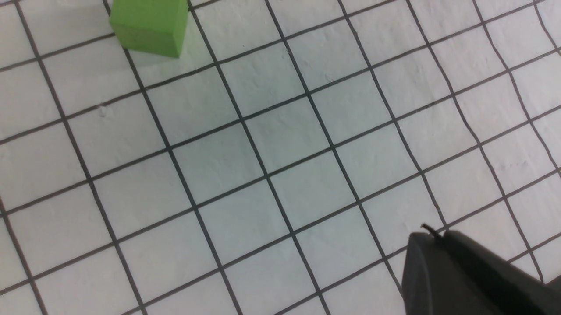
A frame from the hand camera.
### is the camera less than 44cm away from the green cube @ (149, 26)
yep

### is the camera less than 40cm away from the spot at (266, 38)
yep

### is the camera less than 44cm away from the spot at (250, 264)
yep

